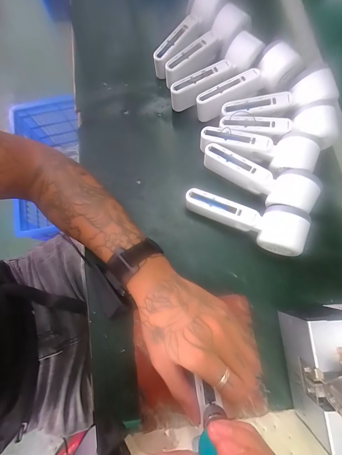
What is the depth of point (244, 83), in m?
0.324
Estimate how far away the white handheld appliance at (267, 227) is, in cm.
31.6
